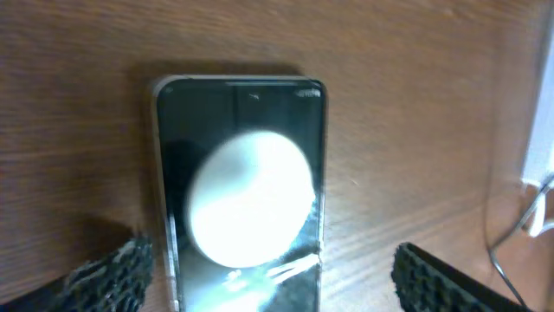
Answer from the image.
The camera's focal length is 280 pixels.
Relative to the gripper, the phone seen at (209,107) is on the left.
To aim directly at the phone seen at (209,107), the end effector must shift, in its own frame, up.
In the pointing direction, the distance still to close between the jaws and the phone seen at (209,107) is 1.9 cm.
